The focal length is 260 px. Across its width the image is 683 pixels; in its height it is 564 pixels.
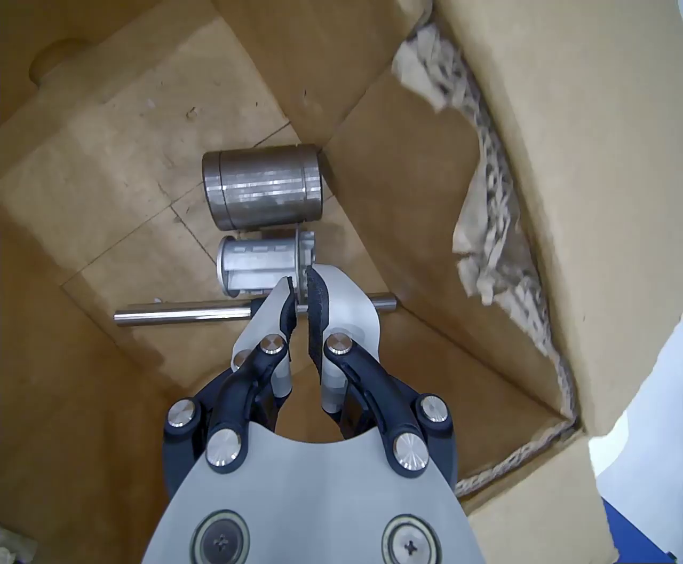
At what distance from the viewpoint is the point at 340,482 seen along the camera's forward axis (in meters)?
0.063

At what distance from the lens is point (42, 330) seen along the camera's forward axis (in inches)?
6.13

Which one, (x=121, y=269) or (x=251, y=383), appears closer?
(x=251, y=383)

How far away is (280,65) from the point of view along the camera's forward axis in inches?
5.50

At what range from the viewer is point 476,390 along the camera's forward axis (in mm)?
124

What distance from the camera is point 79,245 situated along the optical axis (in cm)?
18.3

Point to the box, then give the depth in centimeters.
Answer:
(134,133), 17.3 centimeters

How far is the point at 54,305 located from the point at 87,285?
24 millimetres

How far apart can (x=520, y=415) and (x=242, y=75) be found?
257 mm

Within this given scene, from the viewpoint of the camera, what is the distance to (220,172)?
0.149 metres

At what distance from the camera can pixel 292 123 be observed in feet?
0.605

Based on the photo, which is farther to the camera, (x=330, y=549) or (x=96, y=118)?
(x=96, y=118)

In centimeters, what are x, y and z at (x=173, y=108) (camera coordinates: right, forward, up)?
(-10.5, 17.4, 11.6)

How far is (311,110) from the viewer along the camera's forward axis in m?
0.142

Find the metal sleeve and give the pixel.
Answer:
(257, 263)

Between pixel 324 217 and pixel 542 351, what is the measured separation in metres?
0.162

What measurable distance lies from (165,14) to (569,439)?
32.2 cm

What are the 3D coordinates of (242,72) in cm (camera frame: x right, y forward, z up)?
(-5.8, 17.6, 14.3)

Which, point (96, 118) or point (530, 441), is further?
point (96, 118)
